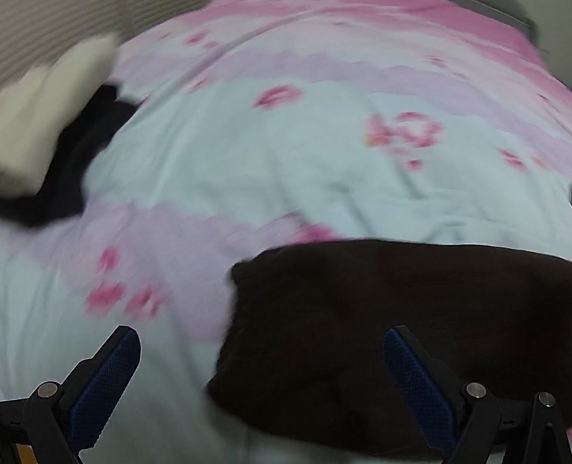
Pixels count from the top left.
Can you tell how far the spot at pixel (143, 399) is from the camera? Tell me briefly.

About 17.4 cm from the camera.

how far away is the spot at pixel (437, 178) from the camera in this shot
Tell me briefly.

Approximately 28.4 cm.

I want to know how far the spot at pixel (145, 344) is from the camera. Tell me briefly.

The spot at pixel (145, 344) sits about 20.0 cm away.

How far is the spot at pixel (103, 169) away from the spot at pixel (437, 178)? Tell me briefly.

Just about 40.3 cm.

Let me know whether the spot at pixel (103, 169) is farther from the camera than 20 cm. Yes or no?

yes

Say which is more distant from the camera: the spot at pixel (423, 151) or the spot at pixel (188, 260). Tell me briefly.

The spot at pixel (423, 151), I'd say.

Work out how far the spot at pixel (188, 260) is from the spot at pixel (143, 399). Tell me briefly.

I'd say 12.8 cm.

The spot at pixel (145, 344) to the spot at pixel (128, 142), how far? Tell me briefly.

28.0 cm

